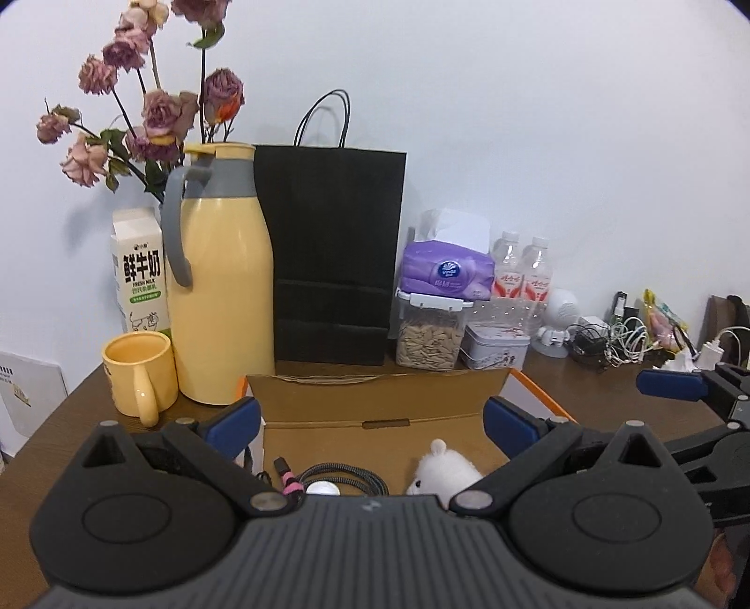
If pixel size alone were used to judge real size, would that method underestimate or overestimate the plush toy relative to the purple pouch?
overestimate
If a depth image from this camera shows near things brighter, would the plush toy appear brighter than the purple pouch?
yes
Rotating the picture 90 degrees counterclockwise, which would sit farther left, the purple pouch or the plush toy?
the purple pouch
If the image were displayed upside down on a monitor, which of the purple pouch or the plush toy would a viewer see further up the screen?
the plush toy
